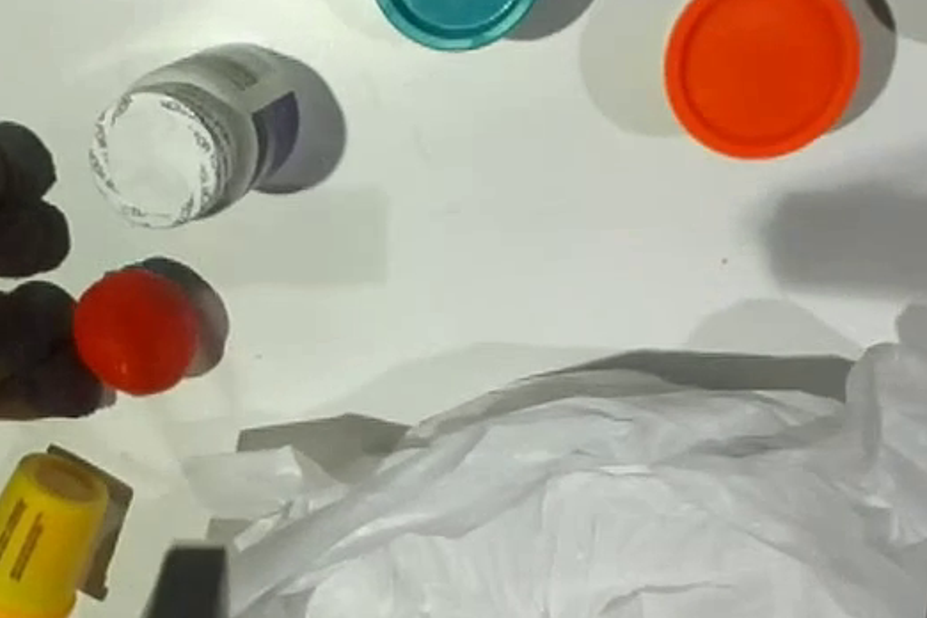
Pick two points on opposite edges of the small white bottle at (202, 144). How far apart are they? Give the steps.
Physical size ≈ 4.3 cm
Opposite edges: (169, 64), (227, 203)
Size in the image = √((227 - 169)² + (203 - 64)²) = 151 px
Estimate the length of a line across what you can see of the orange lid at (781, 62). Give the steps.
Physical size ≈ 5.0 cm
Opposite edges: (666, 62), (860, 62)
Size in the image = 860 - 666 = 194 px
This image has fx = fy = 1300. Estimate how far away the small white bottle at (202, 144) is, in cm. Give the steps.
Distance from the camera = focal length × physical size / size in the image = 1300 × 4.3 / 151 = 37.0 cm
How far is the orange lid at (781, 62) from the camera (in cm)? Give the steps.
Distance from the camera = focal length × physical size / size in the image = 1300 × 5.0 / 194 = 33.5 cm
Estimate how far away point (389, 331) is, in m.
0.468
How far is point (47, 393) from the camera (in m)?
0.479
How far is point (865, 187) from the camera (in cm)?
41.0
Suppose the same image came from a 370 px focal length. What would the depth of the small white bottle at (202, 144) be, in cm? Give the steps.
Distance from the camera = focal length × physical size / size in the image = 370 × 4.3 / 151 = 10.5 cm
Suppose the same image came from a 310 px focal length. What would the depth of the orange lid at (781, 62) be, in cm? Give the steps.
Distance from the camera = focal length × physical size / size in the image = 310 × 5.0 / 194 = 8.0 cm
